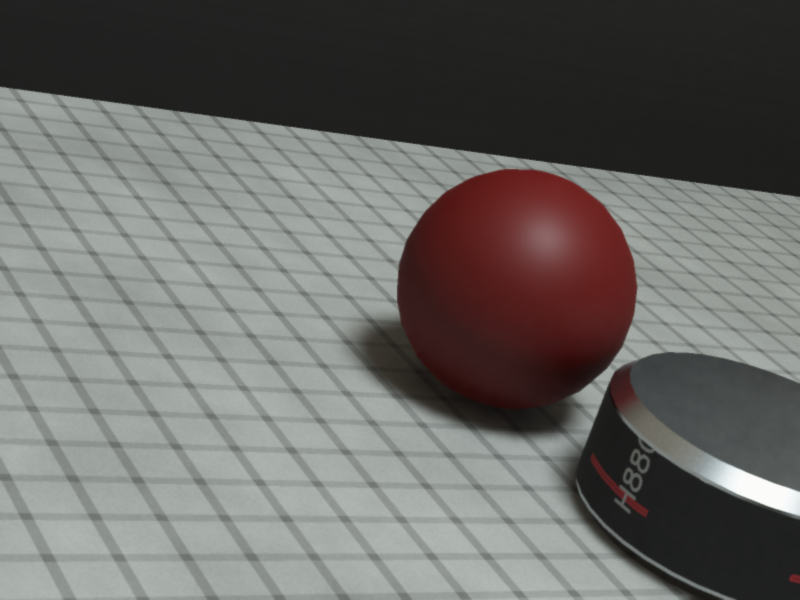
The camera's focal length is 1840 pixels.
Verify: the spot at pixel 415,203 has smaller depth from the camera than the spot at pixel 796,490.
No
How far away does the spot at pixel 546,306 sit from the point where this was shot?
0.479 metres
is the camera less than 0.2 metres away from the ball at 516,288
No
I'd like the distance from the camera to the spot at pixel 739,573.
0.440 metres
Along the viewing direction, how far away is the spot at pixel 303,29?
0.800 metres
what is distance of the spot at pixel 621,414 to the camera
0.458 metres
